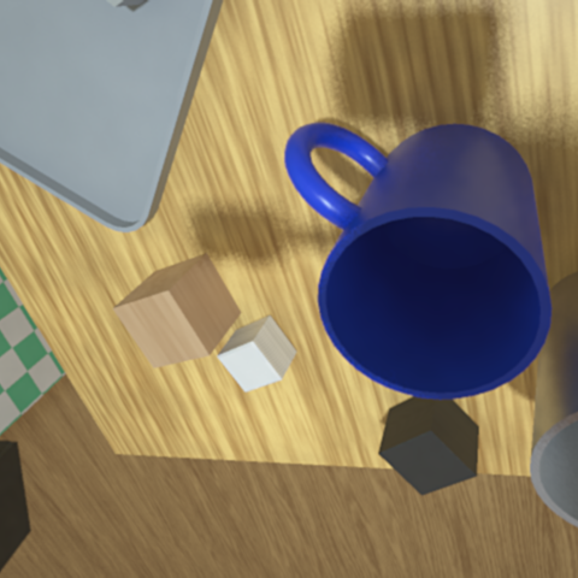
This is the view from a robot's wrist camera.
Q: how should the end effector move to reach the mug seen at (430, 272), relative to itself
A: Right by 2.4 inches / up by 0.2 inches / forward by 6.6 inches.
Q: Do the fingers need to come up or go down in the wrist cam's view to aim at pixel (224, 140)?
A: Up.
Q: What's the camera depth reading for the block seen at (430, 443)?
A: 10.9 inches.
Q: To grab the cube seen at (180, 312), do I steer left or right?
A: Left.
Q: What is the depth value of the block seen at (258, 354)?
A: 11.6 inches.
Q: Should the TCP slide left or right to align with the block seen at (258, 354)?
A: Left.
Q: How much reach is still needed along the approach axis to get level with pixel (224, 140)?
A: 7.6 inches.
